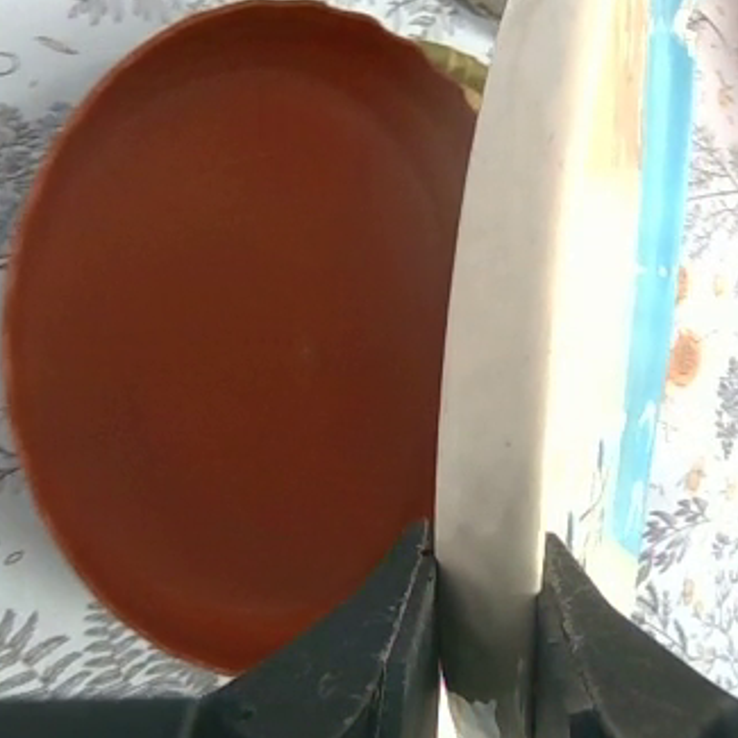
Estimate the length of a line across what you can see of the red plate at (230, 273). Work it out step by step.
Actual size ≈ 15.4 cm
Edge pixels: (191, 658), (262, 1)
Size in the image = √((262 − 191)² + (658 − 1)²) = 661 px
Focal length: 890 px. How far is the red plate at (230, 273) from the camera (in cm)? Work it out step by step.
Distance from the camera = focal length × actual size / size in the image = 890 × 15.4 / 661 = 20.7 cm
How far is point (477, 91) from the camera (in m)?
0.291
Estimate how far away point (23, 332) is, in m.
0.180
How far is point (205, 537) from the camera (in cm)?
22.7
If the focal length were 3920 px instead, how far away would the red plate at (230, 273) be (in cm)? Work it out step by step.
Distance from the camera = focal length × actual size / size in the image = 3920 × 15.4 / 661 = 91.3 cm
